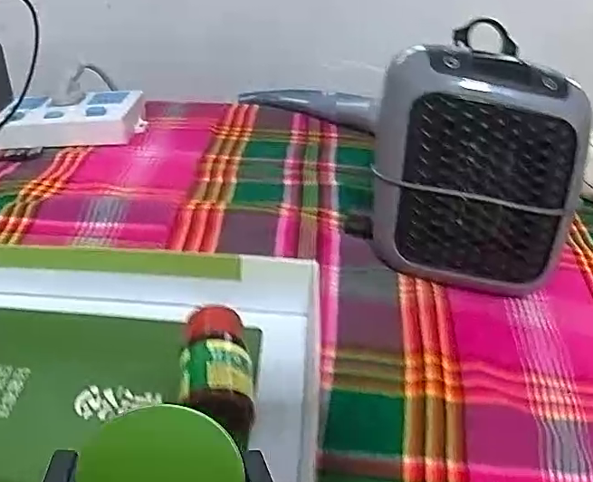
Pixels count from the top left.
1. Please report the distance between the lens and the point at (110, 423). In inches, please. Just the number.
4.1
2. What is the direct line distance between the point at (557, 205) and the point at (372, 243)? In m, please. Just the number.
0.122
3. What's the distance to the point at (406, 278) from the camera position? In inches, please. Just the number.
12.7
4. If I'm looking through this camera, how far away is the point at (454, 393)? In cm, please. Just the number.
25.7
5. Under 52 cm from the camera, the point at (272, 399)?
Yes.
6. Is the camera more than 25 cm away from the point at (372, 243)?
Yes.
